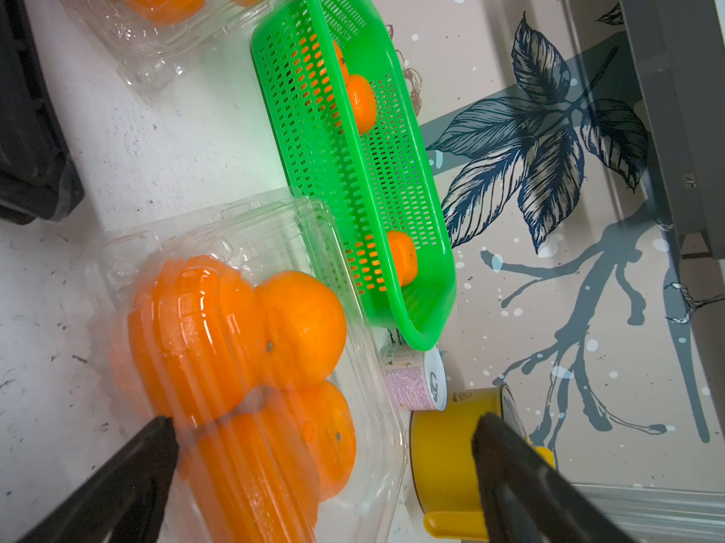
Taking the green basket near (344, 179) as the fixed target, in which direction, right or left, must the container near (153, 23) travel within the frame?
Right

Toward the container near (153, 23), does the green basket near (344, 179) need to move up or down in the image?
Up

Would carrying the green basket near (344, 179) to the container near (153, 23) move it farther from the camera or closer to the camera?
Closer

